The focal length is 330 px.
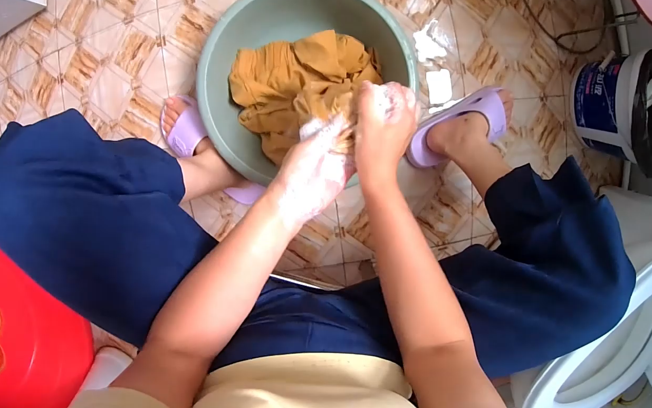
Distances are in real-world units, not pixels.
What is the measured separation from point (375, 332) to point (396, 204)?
16.2 cm

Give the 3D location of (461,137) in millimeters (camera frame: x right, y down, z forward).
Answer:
(247, -113, 540)

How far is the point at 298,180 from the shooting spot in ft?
1.122

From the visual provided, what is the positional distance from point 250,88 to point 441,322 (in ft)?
1.470

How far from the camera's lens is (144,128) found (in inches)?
23.44

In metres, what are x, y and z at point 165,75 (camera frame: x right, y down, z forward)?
(-0.325, -0.257, 0.563)

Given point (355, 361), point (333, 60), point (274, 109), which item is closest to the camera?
point (355, 361)

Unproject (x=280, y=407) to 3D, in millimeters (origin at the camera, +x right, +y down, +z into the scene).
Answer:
(-31, 158, 212)

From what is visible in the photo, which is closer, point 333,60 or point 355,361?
point 355,361

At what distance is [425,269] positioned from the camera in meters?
0.340

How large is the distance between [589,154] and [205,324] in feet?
3.126

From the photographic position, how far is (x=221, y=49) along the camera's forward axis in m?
0.454

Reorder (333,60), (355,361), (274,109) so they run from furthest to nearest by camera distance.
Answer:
(274,109) → (333,60) → (355,361)

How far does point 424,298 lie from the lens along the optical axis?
33.2 cm

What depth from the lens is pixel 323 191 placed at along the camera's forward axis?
0.365 m

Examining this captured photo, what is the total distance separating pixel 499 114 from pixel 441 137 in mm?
141

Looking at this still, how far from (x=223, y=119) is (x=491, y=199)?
0.450 m

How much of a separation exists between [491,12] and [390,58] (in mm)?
292

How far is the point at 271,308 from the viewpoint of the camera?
38.7cm

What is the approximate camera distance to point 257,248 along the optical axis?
341mm

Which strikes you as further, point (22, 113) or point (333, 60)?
point (22, 113)

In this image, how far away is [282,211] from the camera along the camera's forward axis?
0.345 metres

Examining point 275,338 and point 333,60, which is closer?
point 275,338
